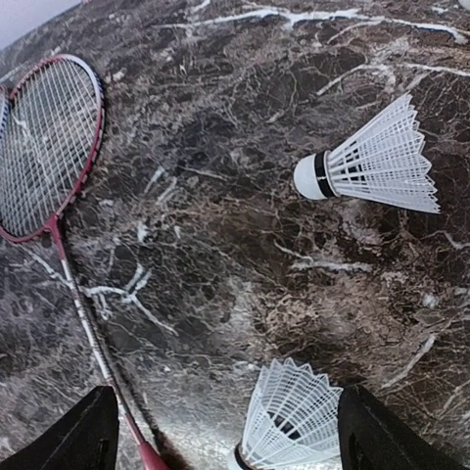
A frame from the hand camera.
> Give the up/down error between the gripper's forward axis and the white shuttlecock at (378,165), measured in the wrist camera view.
5.4 cm up
> If I wanted my jaws lined up with the white shuttlecock at (378,165), how far would I slide sideways?
7.1 cm to the right
> Compute the distance along the gripper's forward axis from the finger tips to the white shuttlecock at (378,165).
8.4 cm
